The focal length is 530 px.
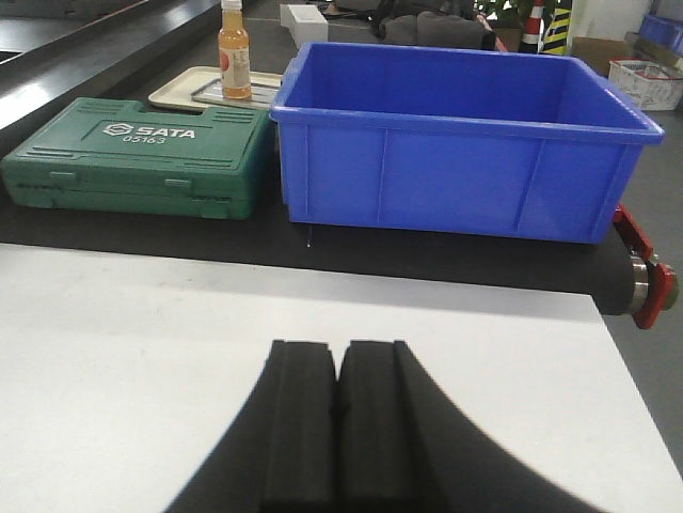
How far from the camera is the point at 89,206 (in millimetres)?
745

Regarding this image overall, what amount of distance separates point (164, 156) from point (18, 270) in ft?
0.79

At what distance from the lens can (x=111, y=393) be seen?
539 millimetres

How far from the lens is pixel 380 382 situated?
9.9cm

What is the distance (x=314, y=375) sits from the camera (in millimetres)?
100

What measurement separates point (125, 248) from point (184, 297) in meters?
0.14

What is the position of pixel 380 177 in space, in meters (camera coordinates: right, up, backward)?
(0.052, 0.081, -0.694)

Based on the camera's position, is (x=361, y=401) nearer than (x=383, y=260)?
Yes

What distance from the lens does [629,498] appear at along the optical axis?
464 mm

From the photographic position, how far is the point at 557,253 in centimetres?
72.4

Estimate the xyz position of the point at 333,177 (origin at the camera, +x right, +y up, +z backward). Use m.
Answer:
(-0.010, 0.082, -0.700)

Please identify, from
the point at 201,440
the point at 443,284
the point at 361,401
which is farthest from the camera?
the point at 443,284

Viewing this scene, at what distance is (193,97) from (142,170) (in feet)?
1.53

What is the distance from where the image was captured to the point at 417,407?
0.293ft

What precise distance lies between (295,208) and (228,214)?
9.4 centimetres

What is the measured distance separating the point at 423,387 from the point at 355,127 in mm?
582

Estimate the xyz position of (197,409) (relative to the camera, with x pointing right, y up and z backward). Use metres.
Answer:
(-0.141, -0.169, -0.526)

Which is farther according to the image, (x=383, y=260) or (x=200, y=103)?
(x=200, y=103)

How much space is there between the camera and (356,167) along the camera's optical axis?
688 millimetres

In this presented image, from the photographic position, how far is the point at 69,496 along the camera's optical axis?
0.45 m

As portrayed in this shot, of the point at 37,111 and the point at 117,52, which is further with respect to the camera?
the point at 117,52

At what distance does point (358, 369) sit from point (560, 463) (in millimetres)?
474

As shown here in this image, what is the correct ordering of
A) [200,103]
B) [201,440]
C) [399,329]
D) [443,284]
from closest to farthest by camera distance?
[201,440], [399,329], [443,284], [200,103]
